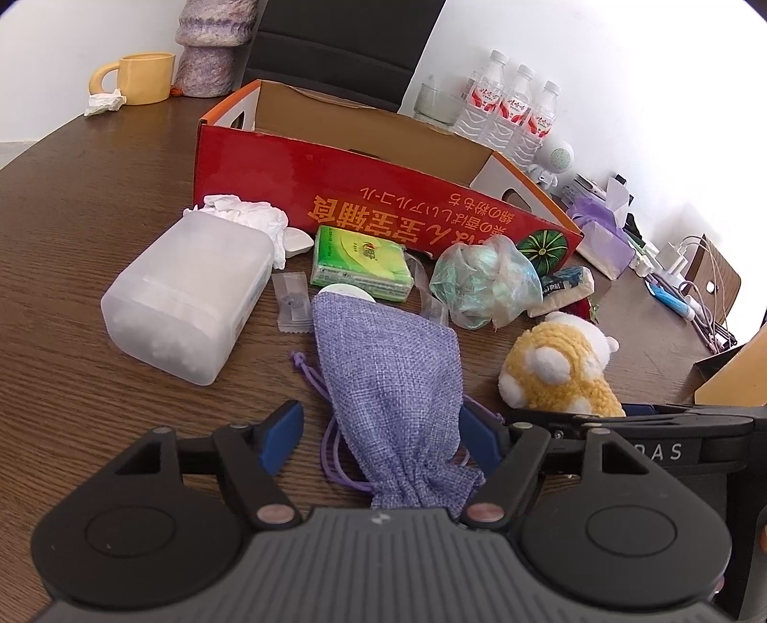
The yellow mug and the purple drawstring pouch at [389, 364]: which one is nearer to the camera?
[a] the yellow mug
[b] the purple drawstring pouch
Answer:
b
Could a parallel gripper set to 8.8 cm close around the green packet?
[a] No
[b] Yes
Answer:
b
